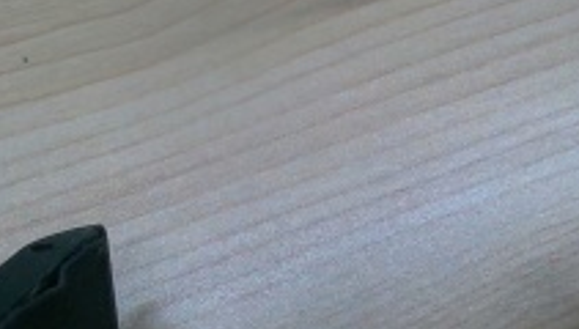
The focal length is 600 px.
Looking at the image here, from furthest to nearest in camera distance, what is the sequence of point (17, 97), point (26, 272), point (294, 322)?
point (17, 97)
point (294, 322)
point (26, 272)

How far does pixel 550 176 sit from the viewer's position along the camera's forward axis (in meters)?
0.117

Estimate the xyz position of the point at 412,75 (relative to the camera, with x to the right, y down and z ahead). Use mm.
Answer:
(27, -19, 132)

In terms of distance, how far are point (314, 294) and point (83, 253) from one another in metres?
0.042

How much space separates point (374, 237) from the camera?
111 millimetres

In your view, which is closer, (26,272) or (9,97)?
(26,272)

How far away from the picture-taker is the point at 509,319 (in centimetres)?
10.1

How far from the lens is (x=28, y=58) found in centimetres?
13.6

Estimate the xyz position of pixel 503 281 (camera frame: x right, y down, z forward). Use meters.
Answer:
(0.039, 0.021, 0.105)

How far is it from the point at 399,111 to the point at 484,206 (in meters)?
0.027

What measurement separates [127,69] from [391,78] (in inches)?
2.27

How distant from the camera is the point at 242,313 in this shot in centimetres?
10.3

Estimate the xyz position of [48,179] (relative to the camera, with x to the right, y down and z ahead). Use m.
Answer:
(-0.048, 0.003, 0.119)

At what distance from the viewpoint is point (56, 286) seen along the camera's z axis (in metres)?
0.074

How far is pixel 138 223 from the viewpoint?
0.113 meters

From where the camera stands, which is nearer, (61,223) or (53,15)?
(61,223)

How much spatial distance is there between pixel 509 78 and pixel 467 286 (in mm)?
51

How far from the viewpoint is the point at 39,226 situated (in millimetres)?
114

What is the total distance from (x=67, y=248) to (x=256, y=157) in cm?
4.8

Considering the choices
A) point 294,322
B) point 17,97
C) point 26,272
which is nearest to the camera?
point 26,272

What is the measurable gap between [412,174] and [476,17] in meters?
0.046

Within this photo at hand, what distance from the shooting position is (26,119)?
12.7cm

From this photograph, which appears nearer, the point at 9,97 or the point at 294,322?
the point at 294,322
